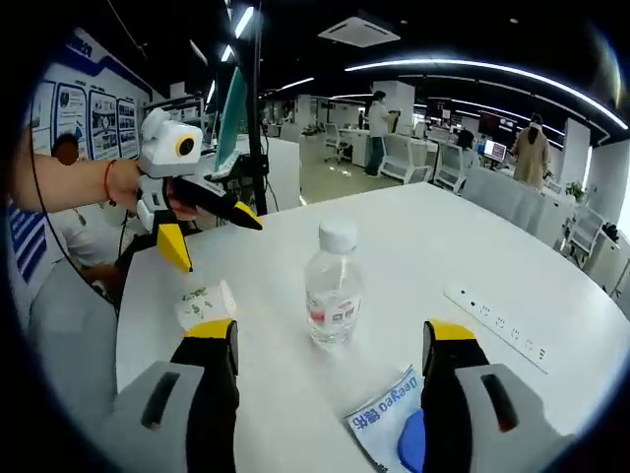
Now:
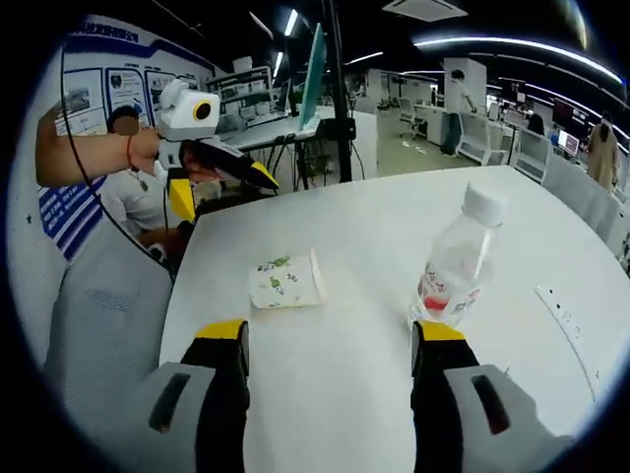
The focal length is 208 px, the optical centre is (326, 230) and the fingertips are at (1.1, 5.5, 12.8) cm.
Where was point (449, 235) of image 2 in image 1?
[317, 263]
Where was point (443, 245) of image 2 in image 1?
[319, 271]
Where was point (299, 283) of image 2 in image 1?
[214, 308]
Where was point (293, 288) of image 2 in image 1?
[210, 313]
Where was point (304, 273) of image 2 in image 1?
[217, 300]
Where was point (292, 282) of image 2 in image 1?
[209, 308]
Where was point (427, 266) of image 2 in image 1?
[306, 287]
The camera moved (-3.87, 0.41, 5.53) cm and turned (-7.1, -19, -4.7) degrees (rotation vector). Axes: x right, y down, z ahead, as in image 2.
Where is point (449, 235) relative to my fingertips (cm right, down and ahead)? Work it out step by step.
Match in image 1: (317, 263)
Lens distortion: too large to triangulate
Depth ≈ 13.5 cm
Right of the camera ≈ 9.1 cm
Down from the camera ≈ 0.4 cm
Offset = (right, down, depth) - fingertips = (9.1, 0.4, 13.5) - (1.1, 5.5, 12.8) = (8.0, -5.1, 0.7) cm
Would the fingertips close on that exact spot? no
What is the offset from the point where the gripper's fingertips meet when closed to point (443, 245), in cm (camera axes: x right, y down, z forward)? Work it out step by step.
Match in image 1: (319, 271)
Lens distortion: too large to triangulate
Depth ≈ 13.9 cm
Right of the camera ≈ 8.9 cm
Down from the camera ≈ 1.2 cm
Offset = (right, down, depth) - fingertips = (8.9, 1.2, 13.9) - (1.1, 5.5, 12.8) = (7.8, -4.3, 1.1) cm
Would the fingertips close on that exact spot? no
